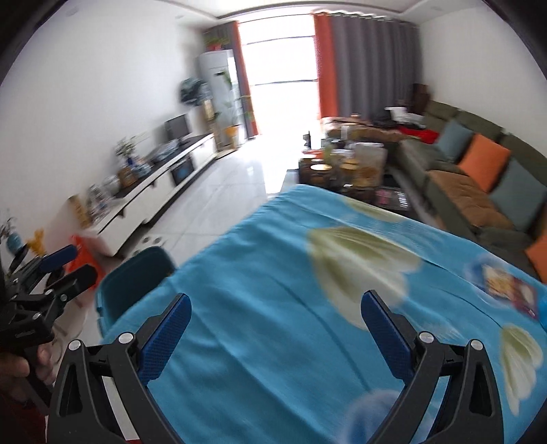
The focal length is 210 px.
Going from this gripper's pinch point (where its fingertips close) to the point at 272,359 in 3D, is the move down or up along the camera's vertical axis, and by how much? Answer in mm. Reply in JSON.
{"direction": "down", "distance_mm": 78}

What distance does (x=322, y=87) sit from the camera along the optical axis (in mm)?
2723

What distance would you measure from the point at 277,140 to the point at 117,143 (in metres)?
2.476

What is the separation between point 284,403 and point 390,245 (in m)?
0.238

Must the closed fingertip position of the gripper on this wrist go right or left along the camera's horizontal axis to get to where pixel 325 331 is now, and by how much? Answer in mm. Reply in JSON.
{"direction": "right", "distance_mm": 49}

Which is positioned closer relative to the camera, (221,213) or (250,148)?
(221,213)

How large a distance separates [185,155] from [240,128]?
143.4cm

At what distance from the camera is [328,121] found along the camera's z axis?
7.719ft

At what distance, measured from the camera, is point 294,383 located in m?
0.153

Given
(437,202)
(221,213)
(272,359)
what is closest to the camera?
(272,359)

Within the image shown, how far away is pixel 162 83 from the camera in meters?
1.821

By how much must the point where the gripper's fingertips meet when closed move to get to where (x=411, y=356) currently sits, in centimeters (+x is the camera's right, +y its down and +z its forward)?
(4.8, 0.6, -7.5)

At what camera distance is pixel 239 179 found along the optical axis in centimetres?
222.1

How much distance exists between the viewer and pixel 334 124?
2149mm

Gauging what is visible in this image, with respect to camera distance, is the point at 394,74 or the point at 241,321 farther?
the point at 394,74

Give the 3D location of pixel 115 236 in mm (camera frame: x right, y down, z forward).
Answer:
(-1233, 0, 1272)

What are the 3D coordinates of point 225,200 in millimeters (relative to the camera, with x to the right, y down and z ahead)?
(-464, -342, 1907)

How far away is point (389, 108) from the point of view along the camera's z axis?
2.151m

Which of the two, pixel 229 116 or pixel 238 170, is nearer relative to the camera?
pixel 238 170

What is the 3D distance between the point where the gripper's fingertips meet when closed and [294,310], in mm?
94

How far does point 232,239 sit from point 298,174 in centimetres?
90.3

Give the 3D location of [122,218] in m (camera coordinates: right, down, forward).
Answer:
(-1.209, -0.144, 1.339)

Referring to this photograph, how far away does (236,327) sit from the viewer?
0.658ft

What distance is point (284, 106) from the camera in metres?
3.256

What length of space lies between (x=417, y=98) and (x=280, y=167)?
253.1 cm

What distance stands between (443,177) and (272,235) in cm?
152.8

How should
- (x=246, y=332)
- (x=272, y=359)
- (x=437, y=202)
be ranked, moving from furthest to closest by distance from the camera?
(x=437, y=202) → (x=246, y=332) → (x=272, y=359)
